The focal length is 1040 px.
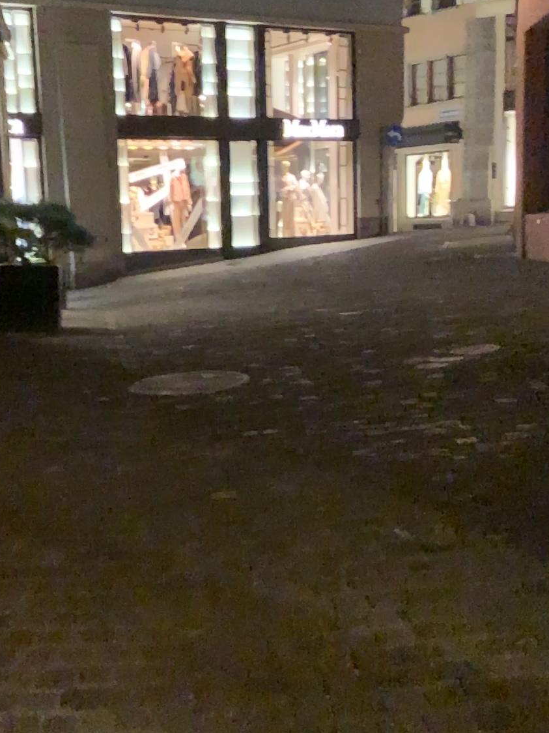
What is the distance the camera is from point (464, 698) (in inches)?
98.5

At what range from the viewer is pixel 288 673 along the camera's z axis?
263 cm

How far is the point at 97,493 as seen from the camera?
3877 mm

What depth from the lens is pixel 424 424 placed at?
4560 millimetres

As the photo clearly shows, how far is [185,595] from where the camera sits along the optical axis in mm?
3045

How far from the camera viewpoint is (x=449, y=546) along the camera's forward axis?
11.0ft

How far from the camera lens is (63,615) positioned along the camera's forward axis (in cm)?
291

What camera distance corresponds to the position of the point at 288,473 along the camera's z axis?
160 inches
